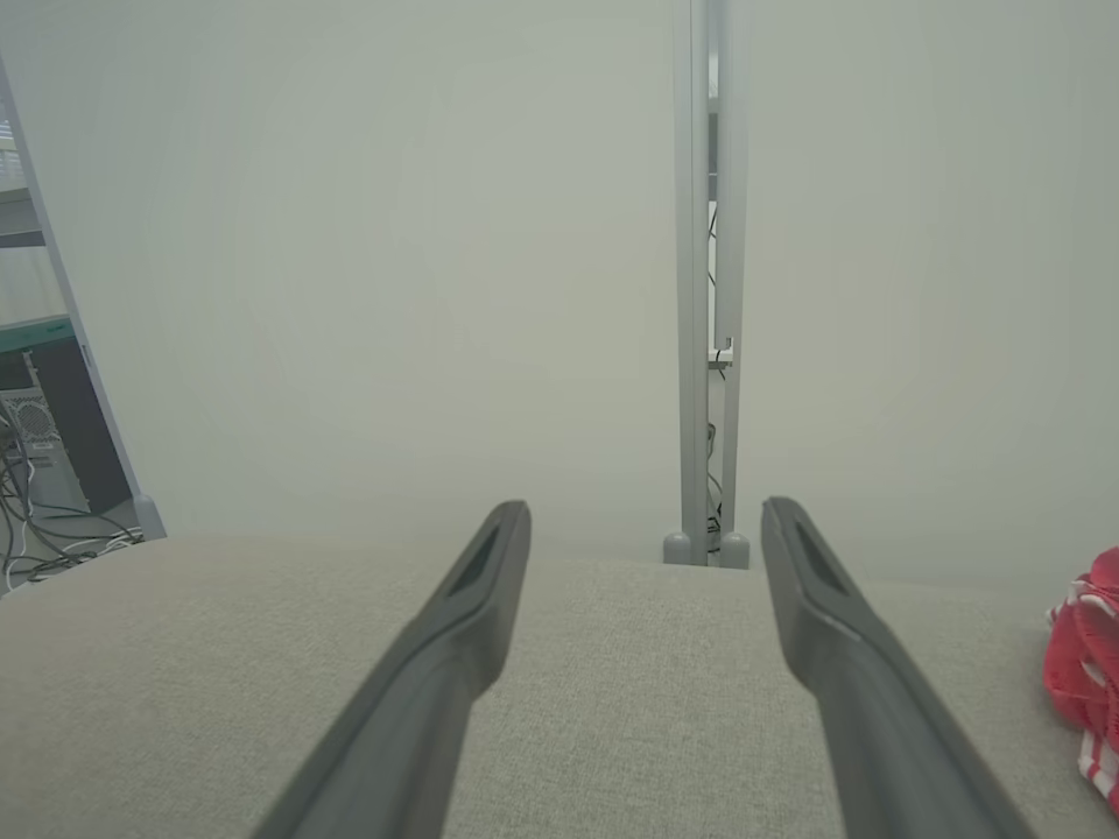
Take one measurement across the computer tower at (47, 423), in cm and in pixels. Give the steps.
Physical size ≈ 37.9 cm
Edges: (21, 349), (79, 511)
Size in the image = sqrt((79 - 21)^2 + (511 - 349)^2) = 172 px
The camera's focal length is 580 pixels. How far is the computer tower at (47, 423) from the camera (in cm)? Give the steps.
Distance = focal length * physical size / size in the image = 580 * 37.9 / 172 = 127.8 cm
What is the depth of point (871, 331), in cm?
63.8
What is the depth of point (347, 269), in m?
0.746
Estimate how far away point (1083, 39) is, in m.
0.496
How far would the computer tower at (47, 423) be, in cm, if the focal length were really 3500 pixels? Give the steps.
Distance = focal length * physical size / size in the image = 3500 * 37.9 / 172 = 771.2 cm
